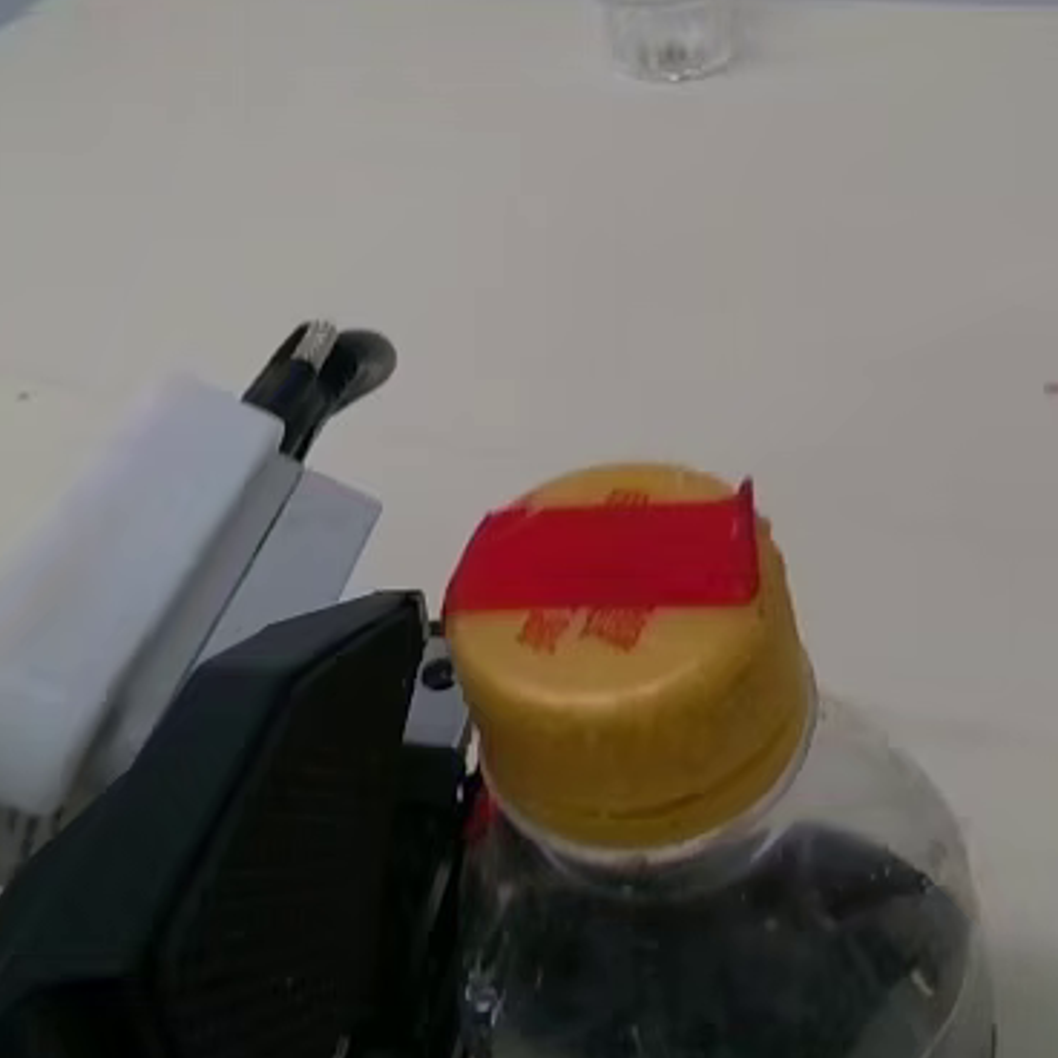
### In the image, should the bottle near 725,955 move up or down to reach the yellow cap near 636,725?
up

### On screen, relative to the red strip near 619,553, is the bottle near 725,955 up or down?
down

